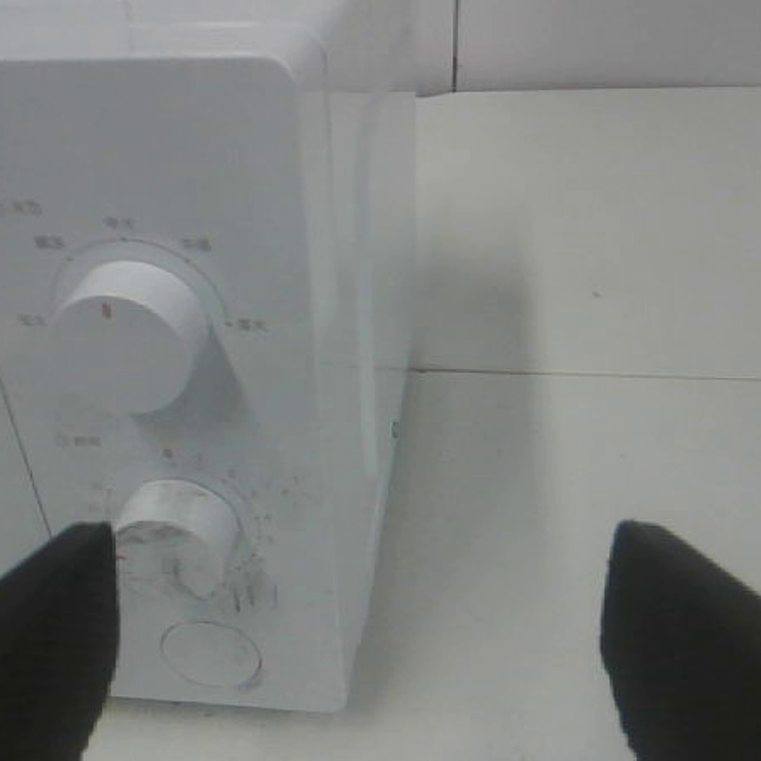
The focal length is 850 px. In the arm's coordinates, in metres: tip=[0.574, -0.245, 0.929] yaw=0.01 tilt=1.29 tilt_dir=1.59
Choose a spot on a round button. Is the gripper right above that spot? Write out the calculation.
Round button: pixel (131, 326)
Spot straight below the gripper: below the image
Error right in the image ≈ -0.054 m
Error up in the image ≈ 0.095 m
Image right, in the arm's axes = (cos(yaw), sin(yaw)) = (cos(0.01), sin(0.01)) = (1.000, 0.010)
Image up, in the arm's axes = (-sin(yaw), cos(yaw)) = (-0.010, 1.000)
Move = error right × image right + error up × image up = -0.054 × (1.000, 0.010) + 0.095 × (-0.010, 1.000) = (-0.055, 0.094) m
Goal = tip + move = (0.574, -0.245) + (-0.055, 0.094) = (0.519, -0.151) m
Length of the move = √((-0.055)² + 0.094²) = 0.109 m
Lined up (within 0.02 m)? 0.109 ≥ 0.02, so no
